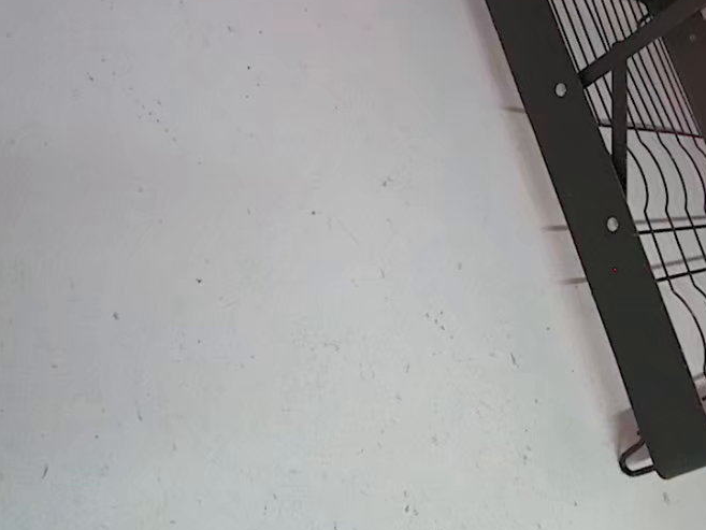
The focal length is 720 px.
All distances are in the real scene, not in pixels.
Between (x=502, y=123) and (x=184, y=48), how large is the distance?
0.713 ft

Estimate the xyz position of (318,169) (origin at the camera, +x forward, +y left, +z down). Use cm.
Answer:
(40.7, 1.4, -4.8)

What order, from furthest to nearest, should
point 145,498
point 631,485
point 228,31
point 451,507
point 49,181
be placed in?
point 631,485
point 228,31
point 451,507
point 49,181
point 145,498

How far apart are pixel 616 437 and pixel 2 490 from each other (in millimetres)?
324

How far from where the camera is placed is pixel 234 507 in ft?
1.048

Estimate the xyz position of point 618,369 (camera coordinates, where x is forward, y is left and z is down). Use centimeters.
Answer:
(43.8, -16.8, 6.4)

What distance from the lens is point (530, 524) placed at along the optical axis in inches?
15.29

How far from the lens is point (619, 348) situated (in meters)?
0.436

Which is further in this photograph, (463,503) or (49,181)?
(463,503)

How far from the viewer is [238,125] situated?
39.2 centimetres

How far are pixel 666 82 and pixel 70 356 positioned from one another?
55.4 cm

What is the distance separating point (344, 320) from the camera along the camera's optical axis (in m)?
0.380

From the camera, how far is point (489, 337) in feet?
1.397

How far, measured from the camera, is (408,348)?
15.50 inches

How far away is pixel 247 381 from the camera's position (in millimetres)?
343

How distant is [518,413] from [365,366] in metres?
0.101

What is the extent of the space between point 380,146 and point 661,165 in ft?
0.924

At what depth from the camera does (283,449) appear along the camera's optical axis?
0.339 metres

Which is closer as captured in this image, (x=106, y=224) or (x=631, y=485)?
(x=106, y=224)

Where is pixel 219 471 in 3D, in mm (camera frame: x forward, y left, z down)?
(322, 47, 77)

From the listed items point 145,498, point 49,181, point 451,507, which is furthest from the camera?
point 451,507

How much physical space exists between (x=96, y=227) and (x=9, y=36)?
8.2 centimetres

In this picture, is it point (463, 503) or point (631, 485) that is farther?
point (631, 485)
